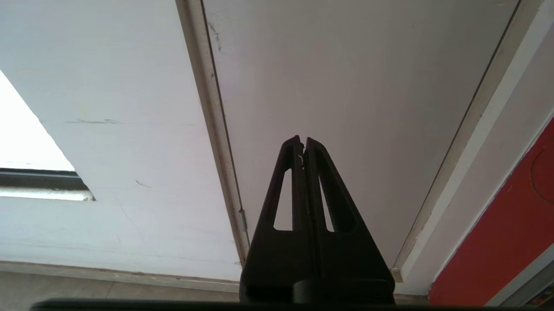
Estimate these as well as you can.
* **point (65,190) camera distance:** 34.2 inches.
* **point (339,61) distance from point (421,229):** 22.7 inches.
* **Euclidean point (126,94)–point (8,175):** 27.2 inches.
* **point (339,61) camera depth:** 20.4 inches.
